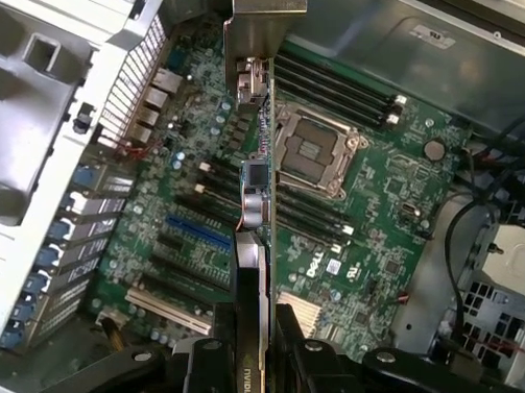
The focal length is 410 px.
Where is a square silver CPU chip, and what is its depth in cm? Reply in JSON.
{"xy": [317, 146], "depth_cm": 40.2}
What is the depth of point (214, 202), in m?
0.399
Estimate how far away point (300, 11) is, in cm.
13.5
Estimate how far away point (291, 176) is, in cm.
39.8
